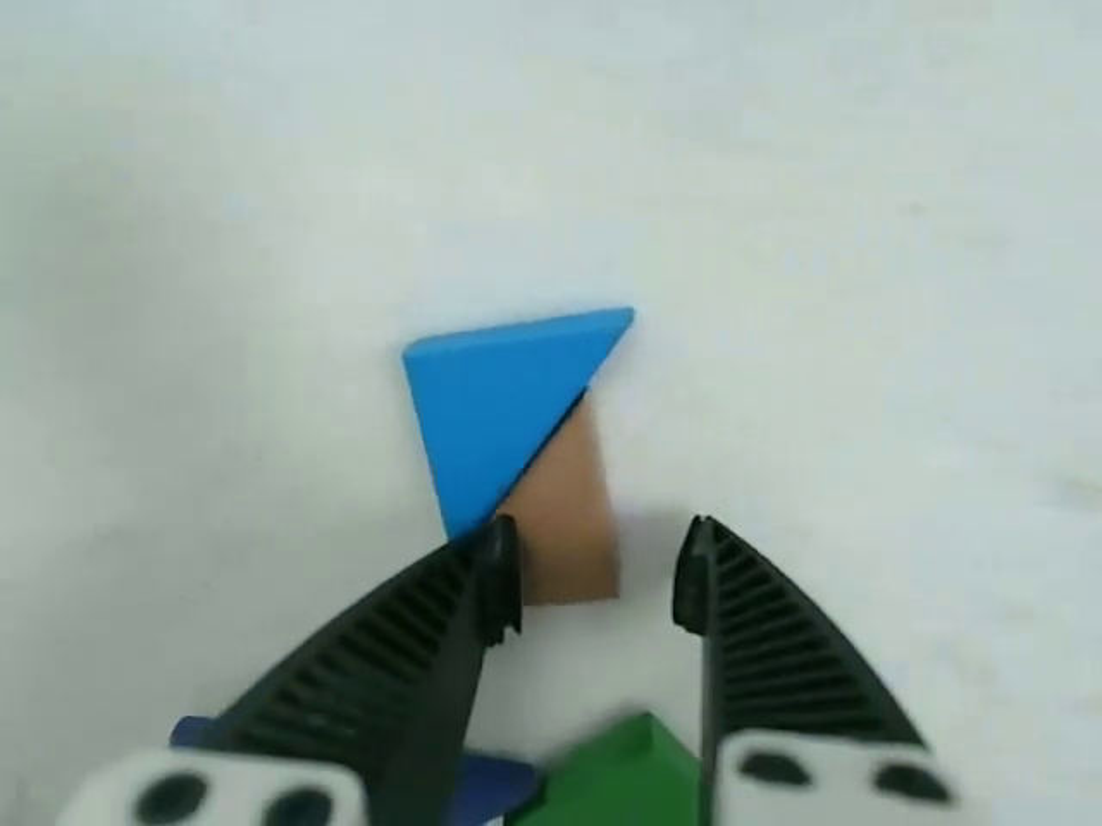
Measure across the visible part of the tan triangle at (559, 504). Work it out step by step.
Physical size ~ 1.6 cm
Opposite edges: (512, 514), (609, 495)
Size in the image = sqrt((609 - 512)**2 + (514 - 495)**2) = 99 px
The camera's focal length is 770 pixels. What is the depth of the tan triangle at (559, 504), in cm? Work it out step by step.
Distance from the camera = focal length * physical size / size in the image = 770 * 1.6 / 99 = 12.4 cm
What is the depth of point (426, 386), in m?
0.115
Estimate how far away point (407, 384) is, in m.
0.123
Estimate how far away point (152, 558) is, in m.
0.141
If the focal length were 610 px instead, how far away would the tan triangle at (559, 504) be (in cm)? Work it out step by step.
Distance from the camera = focal length * physical size / size in the image = 610 * 1.6 / 99 = 9.9 cm
